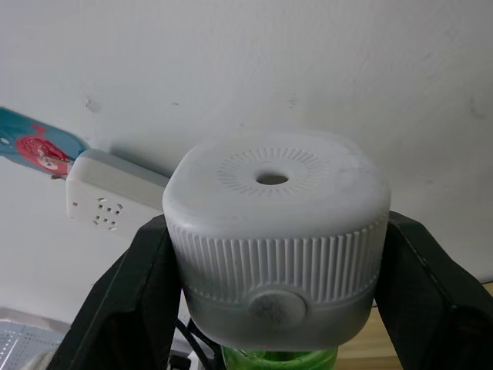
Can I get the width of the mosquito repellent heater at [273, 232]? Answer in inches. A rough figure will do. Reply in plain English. The mosquito repellent heater at [273, 232] is roughly 2 in across.
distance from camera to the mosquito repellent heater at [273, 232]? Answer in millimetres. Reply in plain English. In this image, the depth of the mosquito repellent heater at [273, 232] is roughly 62 mm.
